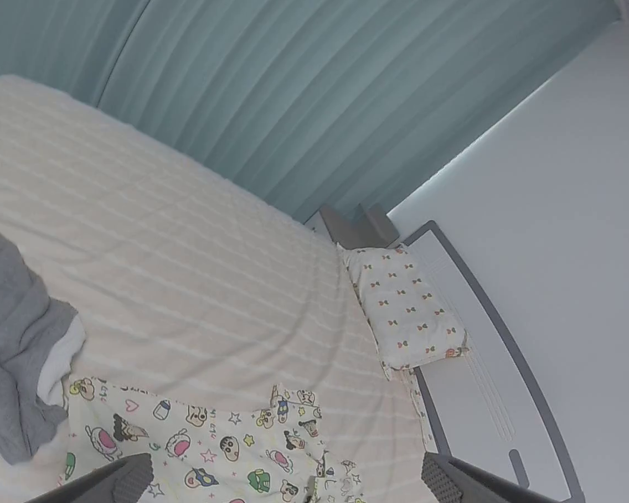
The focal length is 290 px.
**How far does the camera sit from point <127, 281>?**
Approx. 20.5in

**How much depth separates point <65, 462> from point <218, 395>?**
Approx. 10.0in

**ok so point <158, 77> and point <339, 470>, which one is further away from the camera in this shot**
Point <158, 77>

